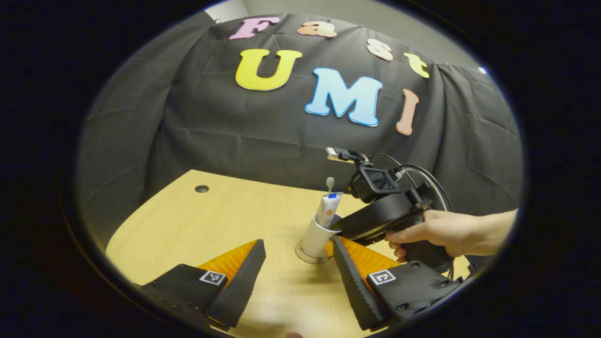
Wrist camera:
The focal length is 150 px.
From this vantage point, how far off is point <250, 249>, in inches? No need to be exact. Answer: I'd say 4 inches.
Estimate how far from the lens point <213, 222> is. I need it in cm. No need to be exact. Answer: Roughly 35 centimeters.
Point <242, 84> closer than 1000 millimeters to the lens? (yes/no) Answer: Yes
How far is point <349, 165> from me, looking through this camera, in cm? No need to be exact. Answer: Maybe 83 centimeters.
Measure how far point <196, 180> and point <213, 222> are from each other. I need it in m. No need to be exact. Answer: I get 0.29 meters.
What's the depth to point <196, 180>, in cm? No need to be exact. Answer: Around 52 centimeters.
